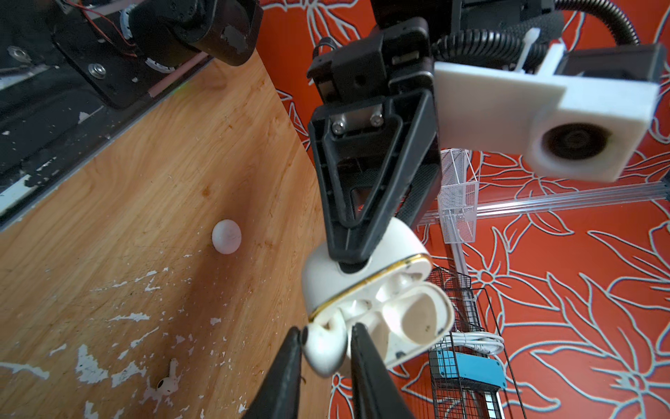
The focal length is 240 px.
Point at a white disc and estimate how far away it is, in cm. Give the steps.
Location: (226, 236)
Endpoints: (211, 237), (241, 237)
Span in pixels = 241 − 211 = 30 px
True span ≈ 4.4 cm
Depth = focal length × true span ÷ span in pixels = 240 × 4.4 ÷ 30 = 35.2 cm
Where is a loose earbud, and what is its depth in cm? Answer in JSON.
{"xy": [166, 385], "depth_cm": 26.6}
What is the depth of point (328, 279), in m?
0.092
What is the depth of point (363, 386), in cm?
6.8
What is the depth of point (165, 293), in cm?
28.0
